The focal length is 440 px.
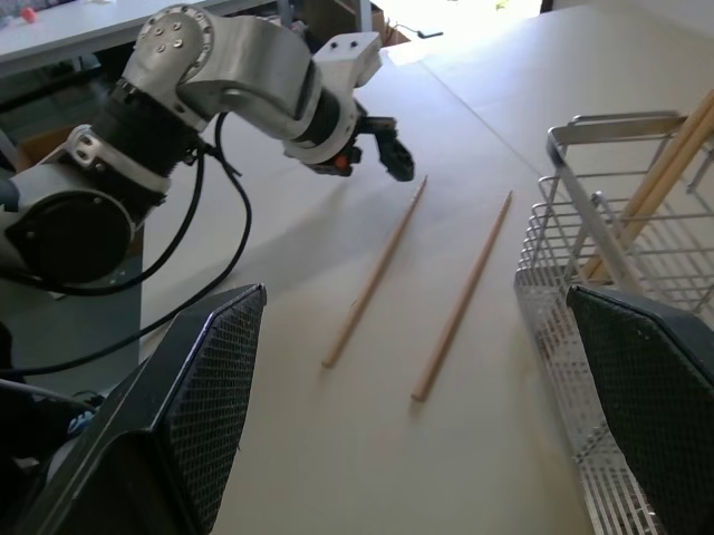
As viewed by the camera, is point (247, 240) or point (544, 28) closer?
point (247, 240)

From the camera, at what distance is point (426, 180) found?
1.498 ft

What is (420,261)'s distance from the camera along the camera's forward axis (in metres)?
0.378

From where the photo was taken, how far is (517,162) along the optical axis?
468mm

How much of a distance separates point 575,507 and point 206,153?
12.57 inches

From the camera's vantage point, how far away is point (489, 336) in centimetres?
31.9

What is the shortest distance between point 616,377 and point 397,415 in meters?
0.215

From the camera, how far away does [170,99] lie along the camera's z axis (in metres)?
0.260

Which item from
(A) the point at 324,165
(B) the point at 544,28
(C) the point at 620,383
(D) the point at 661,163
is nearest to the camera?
(C) the point at 620,383

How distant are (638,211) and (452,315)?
140mm

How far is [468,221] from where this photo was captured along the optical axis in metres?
0.408

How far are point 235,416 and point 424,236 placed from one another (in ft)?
1.089

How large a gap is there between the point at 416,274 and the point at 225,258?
172 millimetres

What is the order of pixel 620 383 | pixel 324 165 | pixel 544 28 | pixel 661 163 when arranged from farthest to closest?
1. pixel 544 28
2. pixel 324 165
3. pixel 661 163
4. pixel 620 383

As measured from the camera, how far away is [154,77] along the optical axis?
0.825 ft

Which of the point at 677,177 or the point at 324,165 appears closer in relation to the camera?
the point at 677,177

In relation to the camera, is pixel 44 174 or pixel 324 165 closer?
pixel 44 174

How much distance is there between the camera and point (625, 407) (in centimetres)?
8.0

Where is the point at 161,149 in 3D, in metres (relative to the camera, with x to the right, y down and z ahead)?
(-0.120, -0.075, 0.275)

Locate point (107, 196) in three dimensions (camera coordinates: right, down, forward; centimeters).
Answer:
(-14.3, -4.2, 25.5)

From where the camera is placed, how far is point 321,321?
342 millimetres

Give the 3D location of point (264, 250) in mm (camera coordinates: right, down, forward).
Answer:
(-79, -16, 402)

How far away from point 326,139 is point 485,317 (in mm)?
180
